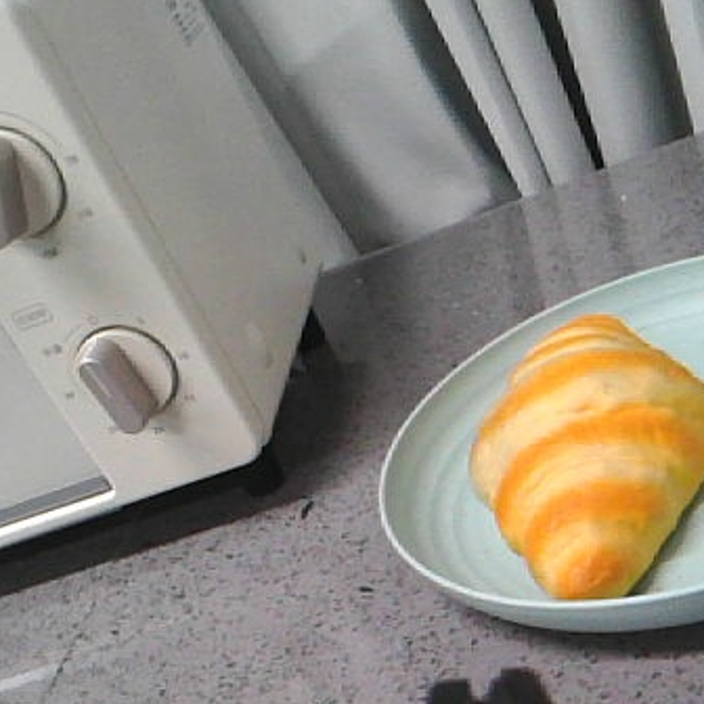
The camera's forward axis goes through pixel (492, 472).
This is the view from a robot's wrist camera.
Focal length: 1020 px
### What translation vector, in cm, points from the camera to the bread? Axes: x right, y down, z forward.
3.1, -0.9, 30.0

